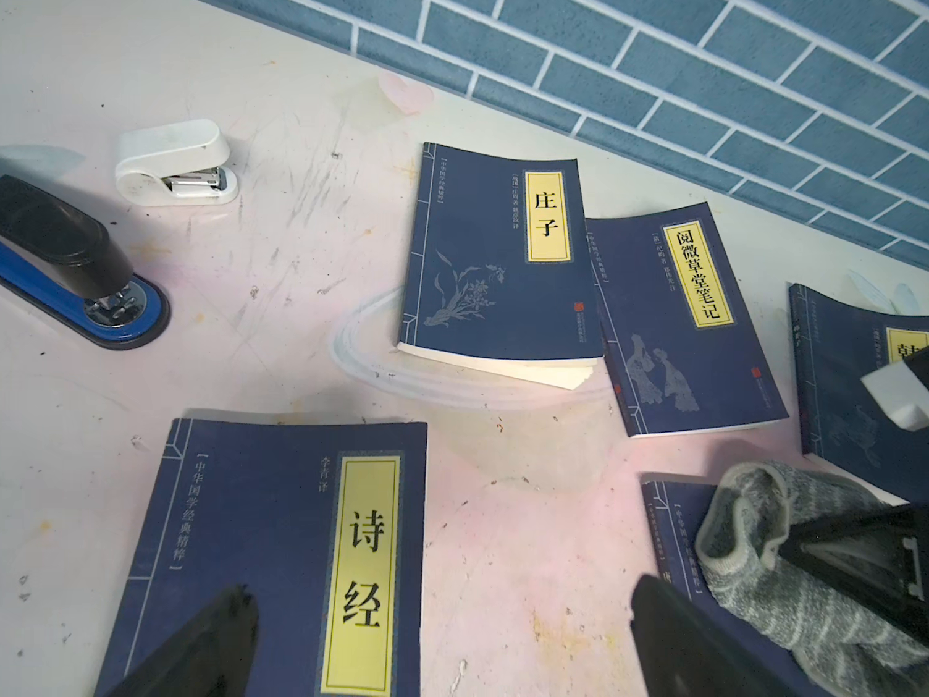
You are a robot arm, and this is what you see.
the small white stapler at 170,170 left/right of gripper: Left.
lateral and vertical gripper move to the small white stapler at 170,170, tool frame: Left by 16 cm, up by 7 cm.
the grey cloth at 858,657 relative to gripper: Right by 24 cm, down by 17 cm, forward by 8 cm.
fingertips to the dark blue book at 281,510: 13 cm.
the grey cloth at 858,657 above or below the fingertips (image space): Below.
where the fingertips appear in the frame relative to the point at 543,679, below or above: Above.
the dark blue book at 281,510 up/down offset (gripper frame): Down by 6 cm.
